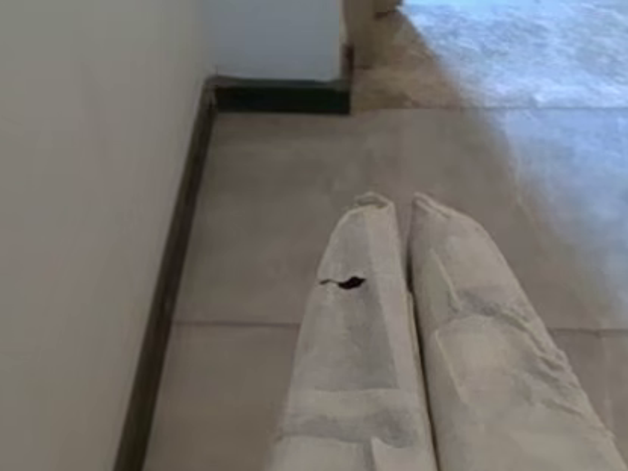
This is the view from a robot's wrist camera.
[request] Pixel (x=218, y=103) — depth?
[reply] 1.271 m
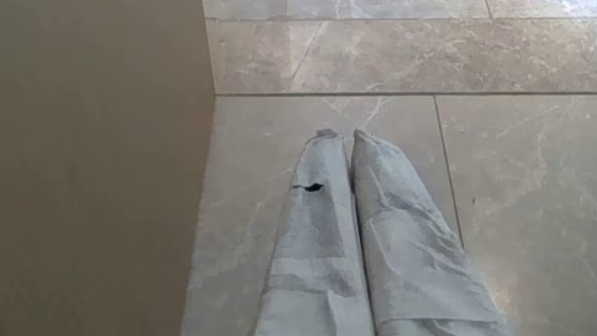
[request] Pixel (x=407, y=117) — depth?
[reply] 1.170 m
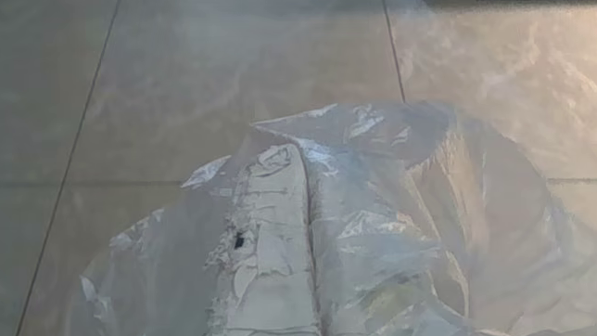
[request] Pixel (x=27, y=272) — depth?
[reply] 0.881 m
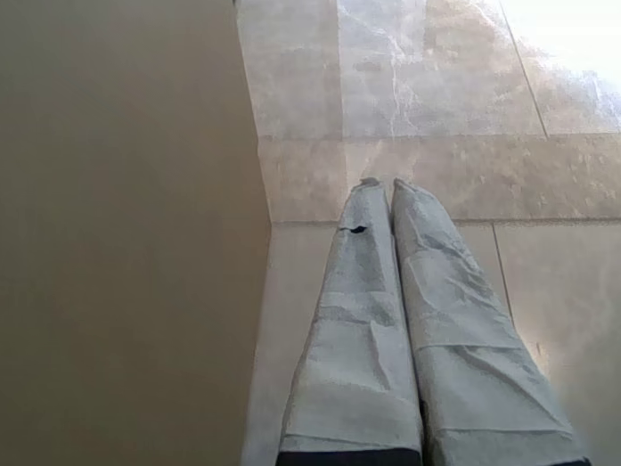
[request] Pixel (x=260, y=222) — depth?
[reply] 0.977 m
